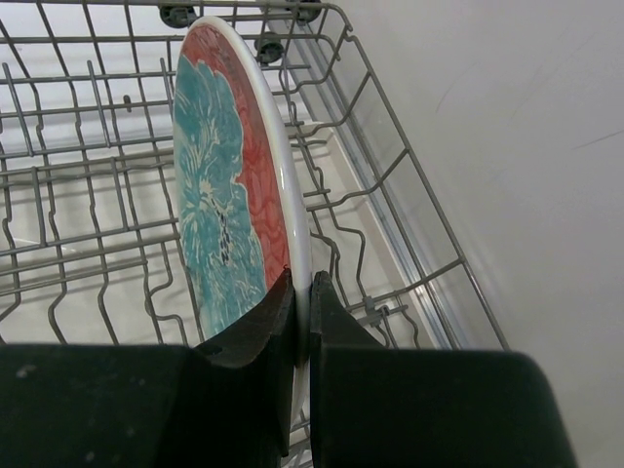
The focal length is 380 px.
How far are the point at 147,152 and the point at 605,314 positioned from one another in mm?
413

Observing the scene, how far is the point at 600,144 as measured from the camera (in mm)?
275

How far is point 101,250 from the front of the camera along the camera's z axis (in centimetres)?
30.3

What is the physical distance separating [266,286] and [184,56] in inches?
5.32

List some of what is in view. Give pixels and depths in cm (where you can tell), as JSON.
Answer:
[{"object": "grey wire dish rack", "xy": [88, 194]}, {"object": "turquoise flower", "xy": [222, 194], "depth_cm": 23.7}]

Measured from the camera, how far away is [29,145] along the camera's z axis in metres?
0.312

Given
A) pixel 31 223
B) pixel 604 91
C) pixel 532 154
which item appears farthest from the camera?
pixel 532 154

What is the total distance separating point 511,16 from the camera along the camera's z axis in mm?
311

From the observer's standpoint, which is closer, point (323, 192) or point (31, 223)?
point (31, 223)

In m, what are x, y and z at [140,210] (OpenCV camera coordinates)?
(-0.154, -0.018, 0.327)

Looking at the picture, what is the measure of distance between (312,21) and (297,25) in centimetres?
1.7

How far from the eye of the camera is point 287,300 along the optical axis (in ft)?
0.362

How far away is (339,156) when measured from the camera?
15.98 inches

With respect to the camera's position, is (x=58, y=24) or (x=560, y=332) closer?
(x=560, y=332)

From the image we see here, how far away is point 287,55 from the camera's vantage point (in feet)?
1.365

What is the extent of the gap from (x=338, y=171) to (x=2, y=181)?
0.292 metres

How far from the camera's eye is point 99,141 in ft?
1.122

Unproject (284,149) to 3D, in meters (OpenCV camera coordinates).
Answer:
(-0.012, -0.028, 0.131)
